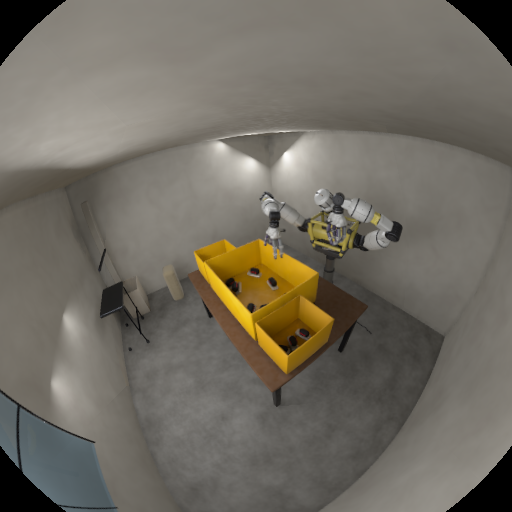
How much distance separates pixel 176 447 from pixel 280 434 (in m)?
1.051

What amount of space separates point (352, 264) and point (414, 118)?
8.278 ft

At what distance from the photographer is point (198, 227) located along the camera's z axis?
3316 mm

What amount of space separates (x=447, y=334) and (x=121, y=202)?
16.957 ft

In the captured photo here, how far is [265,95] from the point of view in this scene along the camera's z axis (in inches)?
24.52

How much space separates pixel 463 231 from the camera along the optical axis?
1.207 meters

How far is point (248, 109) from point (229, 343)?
2413mm

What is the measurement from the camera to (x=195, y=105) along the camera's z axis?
24.81 inches

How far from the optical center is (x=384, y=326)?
6.897ft

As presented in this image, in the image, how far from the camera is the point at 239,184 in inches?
135.00

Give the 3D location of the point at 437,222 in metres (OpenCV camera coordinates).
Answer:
(2.089, -0.386, 1.484)

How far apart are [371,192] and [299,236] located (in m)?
1.817

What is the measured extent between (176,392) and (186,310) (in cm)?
135.1

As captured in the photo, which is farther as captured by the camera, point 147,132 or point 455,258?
point 455,258

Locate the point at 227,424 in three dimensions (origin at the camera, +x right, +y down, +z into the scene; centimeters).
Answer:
(-28.2, 166.7, 137.0)

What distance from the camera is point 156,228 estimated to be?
2868mm

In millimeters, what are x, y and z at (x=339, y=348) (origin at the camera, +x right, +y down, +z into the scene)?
(980, 1085, 1928)

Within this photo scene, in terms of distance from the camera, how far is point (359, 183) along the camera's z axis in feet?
7.334

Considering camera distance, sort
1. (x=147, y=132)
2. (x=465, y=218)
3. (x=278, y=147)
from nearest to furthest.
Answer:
(x=147, y=132) < (x=465, y=218) < (x=278, y=147)

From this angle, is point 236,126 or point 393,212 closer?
point 236,126

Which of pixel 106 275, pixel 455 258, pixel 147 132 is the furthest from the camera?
pixel 106 275

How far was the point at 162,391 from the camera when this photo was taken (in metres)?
1.661

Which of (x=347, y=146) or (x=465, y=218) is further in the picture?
(x=347, y=146)
